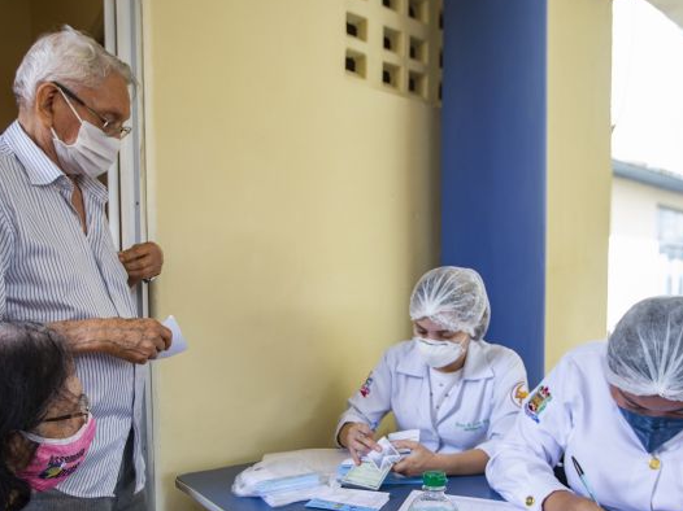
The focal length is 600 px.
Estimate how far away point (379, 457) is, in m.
1.728
